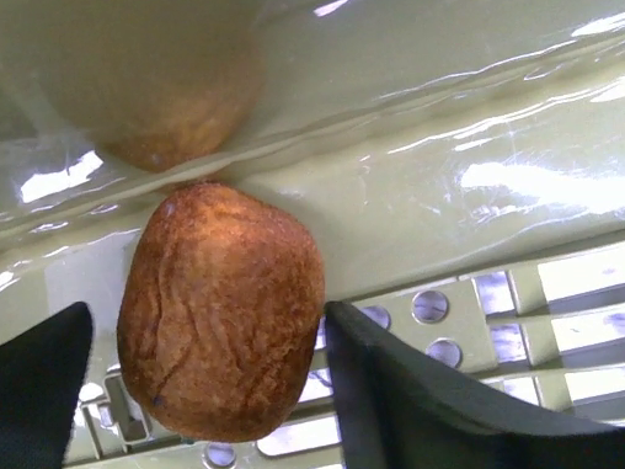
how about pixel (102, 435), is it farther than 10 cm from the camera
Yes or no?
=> Yes.
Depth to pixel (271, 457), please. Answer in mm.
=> 172 mm.
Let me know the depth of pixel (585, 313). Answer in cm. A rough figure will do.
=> 16 cm.
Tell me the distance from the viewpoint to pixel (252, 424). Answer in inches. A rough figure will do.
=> 5 in.
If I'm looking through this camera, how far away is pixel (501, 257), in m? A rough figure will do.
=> 0.16 m.
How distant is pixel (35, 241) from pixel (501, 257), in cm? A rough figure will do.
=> 14 cm.
